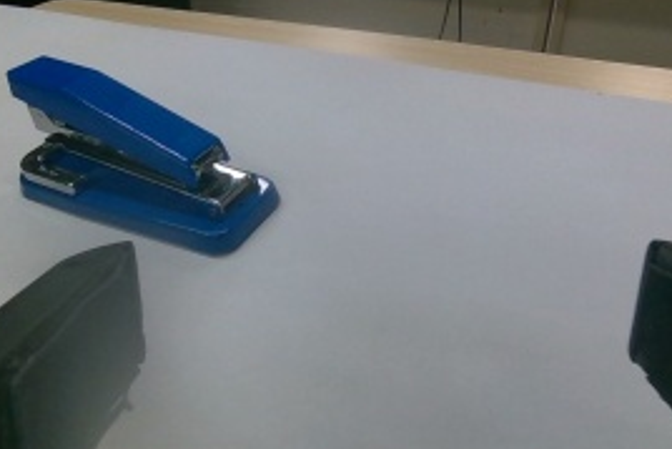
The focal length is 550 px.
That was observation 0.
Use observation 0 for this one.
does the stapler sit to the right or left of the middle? Left
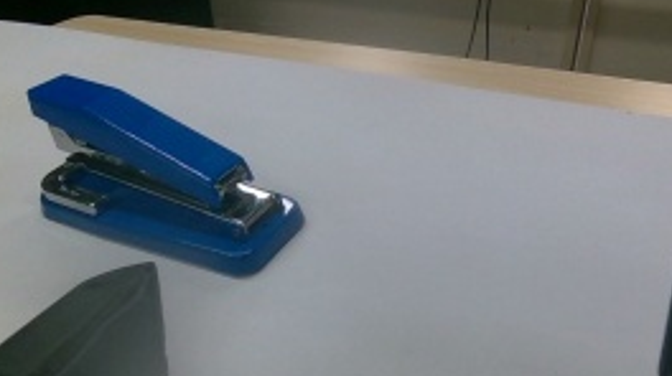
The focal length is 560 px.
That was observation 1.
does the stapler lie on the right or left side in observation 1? Left
